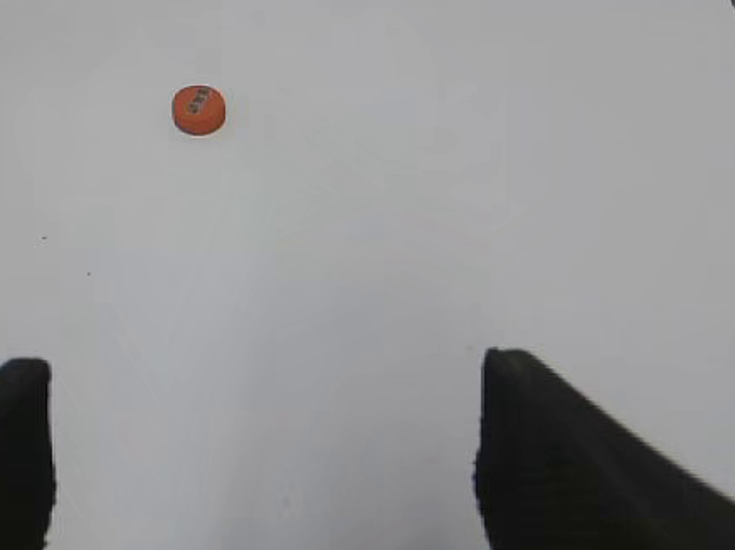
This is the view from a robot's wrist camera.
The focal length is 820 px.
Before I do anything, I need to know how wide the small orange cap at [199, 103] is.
2.8 cm or so.
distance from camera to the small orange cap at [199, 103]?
That's 45.0 cm.
